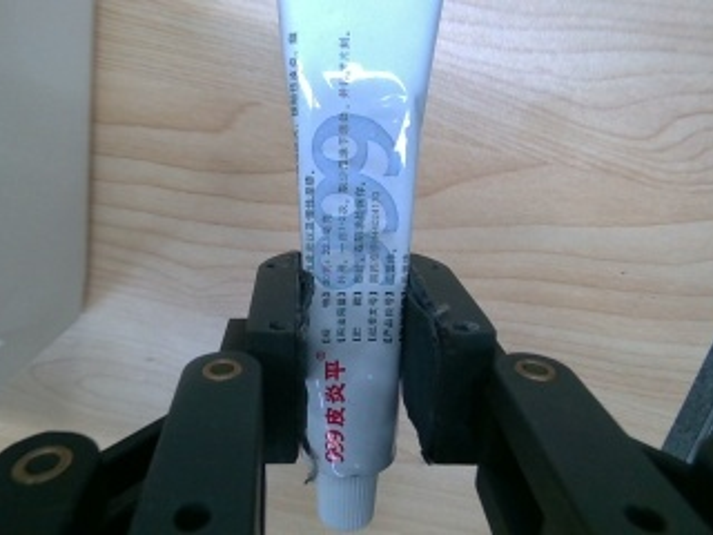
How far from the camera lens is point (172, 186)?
176 mm

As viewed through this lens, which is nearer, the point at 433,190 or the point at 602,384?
the point at 433,190

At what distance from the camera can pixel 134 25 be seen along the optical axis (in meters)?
0.16

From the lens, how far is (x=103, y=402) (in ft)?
0.67

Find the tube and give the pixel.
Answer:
(359, 210)

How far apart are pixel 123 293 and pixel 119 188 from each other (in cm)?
4.3

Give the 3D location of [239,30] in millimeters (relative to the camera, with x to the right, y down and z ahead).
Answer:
(-40, -81, 162)

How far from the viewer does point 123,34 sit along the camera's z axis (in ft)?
0.53

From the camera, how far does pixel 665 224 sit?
7.54 inches

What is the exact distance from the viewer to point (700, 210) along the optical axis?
19.1 cm

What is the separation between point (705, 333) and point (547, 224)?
0.08 m

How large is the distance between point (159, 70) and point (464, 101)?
0.11m

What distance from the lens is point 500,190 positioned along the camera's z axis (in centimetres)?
18.4

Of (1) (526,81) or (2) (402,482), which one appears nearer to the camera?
(1) (526,81)

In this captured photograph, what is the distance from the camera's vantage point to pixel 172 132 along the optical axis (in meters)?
0.17

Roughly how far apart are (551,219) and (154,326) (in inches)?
6.36

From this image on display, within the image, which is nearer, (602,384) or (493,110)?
(493,110)

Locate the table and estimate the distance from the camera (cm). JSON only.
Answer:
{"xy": [596, 168], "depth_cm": 18.4}

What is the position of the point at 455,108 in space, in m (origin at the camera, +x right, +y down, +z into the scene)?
(0.035, -0.056, 0.175)
